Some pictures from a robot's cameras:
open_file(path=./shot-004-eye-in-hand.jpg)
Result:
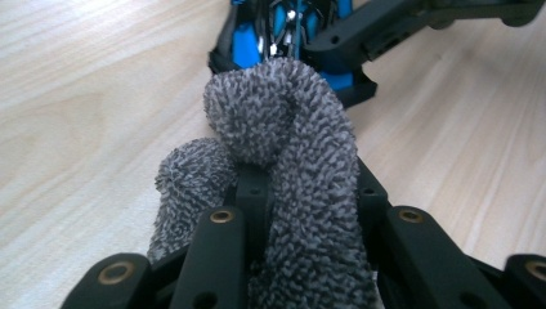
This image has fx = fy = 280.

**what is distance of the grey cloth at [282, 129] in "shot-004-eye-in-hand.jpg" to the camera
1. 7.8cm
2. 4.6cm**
1

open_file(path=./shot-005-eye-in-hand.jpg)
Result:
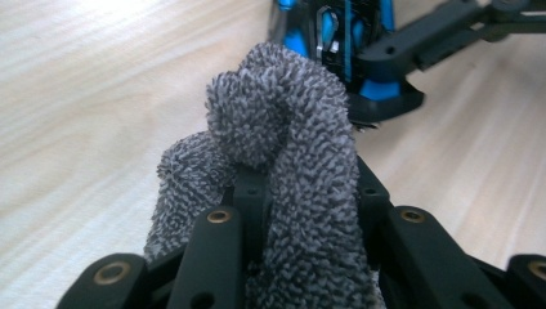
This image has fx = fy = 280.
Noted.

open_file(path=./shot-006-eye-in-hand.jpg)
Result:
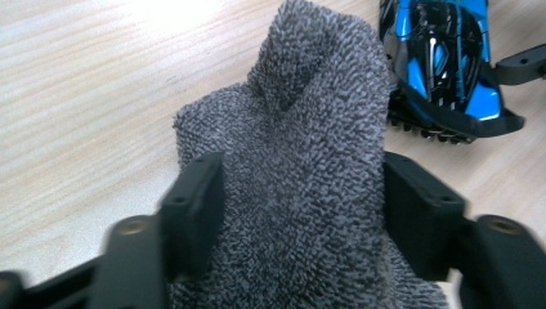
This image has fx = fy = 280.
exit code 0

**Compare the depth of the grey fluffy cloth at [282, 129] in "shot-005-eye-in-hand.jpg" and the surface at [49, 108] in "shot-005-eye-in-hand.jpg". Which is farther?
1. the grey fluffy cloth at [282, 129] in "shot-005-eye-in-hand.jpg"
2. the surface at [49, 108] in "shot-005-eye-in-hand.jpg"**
2

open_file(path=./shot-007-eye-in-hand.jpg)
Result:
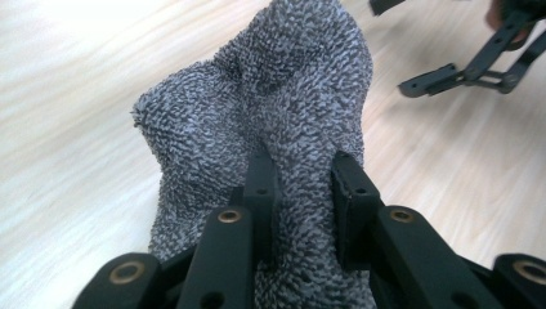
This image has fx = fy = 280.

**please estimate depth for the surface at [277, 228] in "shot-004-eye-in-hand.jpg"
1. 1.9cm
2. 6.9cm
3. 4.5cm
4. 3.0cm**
2

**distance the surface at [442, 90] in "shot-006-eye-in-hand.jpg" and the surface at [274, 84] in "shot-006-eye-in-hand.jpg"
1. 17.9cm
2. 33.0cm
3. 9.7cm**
3

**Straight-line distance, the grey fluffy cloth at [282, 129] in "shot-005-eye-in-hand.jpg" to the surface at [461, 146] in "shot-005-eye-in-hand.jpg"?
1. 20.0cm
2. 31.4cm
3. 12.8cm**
3

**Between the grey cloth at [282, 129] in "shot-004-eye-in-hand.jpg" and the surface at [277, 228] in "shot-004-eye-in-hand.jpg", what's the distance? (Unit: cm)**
2.7cm

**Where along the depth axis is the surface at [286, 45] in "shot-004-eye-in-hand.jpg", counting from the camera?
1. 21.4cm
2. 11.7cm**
2

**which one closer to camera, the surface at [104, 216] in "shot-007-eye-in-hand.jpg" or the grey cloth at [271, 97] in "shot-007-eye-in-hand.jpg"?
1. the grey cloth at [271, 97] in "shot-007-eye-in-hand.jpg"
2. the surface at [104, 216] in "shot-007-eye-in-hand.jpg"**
1

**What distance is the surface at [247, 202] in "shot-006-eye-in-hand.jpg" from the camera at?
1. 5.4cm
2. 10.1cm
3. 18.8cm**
2

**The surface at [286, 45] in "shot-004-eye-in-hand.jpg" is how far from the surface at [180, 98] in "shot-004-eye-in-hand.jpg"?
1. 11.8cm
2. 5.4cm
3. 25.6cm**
2

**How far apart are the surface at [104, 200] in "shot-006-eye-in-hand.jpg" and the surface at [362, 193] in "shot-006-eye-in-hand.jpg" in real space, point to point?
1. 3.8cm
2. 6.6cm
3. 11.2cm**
3

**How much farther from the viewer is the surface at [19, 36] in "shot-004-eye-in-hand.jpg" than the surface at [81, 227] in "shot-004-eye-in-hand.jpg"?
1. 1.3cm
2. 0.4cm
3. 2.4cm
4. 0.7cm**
3

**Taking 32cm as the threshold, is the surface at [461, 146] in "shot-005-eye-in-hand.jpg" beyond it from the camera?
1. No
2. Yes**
1

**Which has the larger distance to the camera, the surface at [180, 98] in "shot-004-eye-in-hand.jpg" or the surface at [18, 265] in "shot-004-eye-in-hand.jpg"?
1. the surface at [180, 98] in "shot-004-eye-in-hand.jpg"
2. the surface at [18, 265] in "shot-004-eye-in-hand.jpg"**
1

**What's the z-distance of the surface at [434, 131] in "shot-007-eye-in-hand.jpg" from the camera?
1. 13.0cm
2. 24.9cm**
2

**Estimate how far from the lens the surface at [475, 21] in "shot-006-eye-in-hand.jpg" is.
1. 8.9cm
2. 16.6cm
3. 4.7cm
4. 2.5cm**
2

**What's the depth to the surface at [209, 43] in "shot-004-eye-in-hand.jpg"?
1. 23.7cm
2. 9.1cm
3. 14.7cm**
3

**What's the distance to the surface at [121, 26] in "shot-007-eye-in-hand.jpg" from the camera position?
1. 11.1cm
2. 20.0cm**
2

